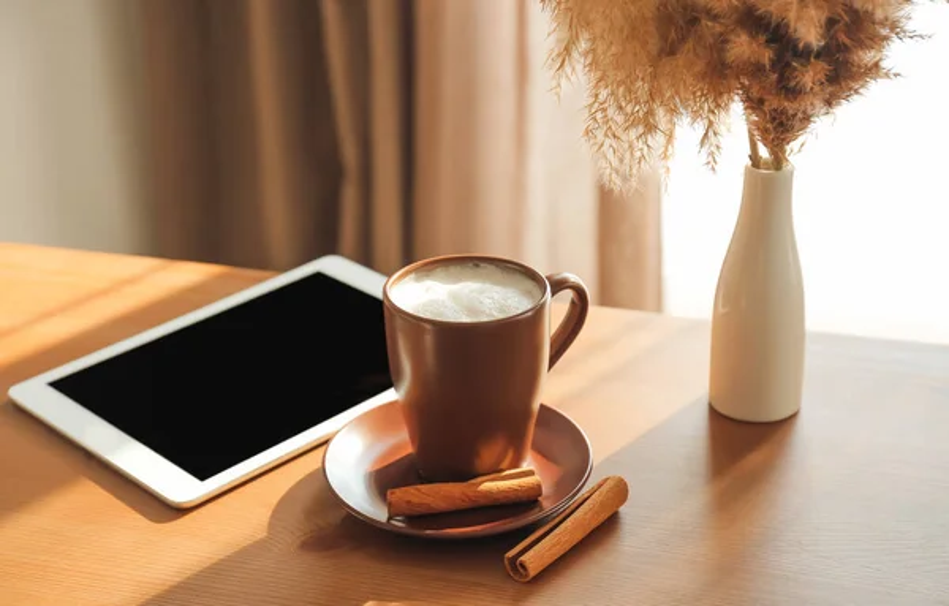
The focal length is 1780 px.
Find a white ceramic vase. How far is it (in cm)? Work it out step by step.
Position in the image: (759, 309)
Edge pixels: (753, 420), (769, 173)
Size in pixels = sqrt((769 - 753)^2 + (420 - 173)^2) = 248 px
Physical size ≈ 13.7 cm
Depth = focal length * physical size / size in pixels = 1780 * 13.7 / 248 = 98.3 cm
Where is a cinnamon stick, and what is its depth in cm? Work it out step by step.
Position in the image: (465, 494)
Edge pixels: (386, 503), (541, 484)
Size in pixels = sqrt((541 - 386)^2 + (503 - 484)^2) = 156 px
Physical size ≈ 8.1 cm
Depth = focal length * physical size / size in pixels = 1780 * 8.1 / 156 = 92.4 cm
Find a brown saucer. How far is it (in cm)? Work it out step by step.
Position in the image: (393, 467)
Edge pixels: (323, 470), (589, 477)
Size in pixels = sqrt((589 - 323)^2 + (477 - 470)^2) = 266 px
Physical size ≈ 14.4 cm
Depth = focal length * physical size / size in pixels = 1780 * 14.4 / 266 = 96.4 cm
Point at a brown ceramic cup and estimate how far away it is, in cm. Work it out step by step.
Position in the image: (476, 374)
Edge pixels: (419, 472), (538, 272)
Size in pixels = sqrt((538 - 419)^2 + (472 - 272)^2) = 233 px
Physical size ≈ 11.9 cm
Depth = focal length * physical size / size in pixels = 1780 * 11.9 / 233 = 90.9 cm
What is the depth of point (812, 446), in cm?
98.3
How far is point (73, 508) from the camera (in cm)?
95.4
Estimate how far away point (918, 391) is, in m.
1.032
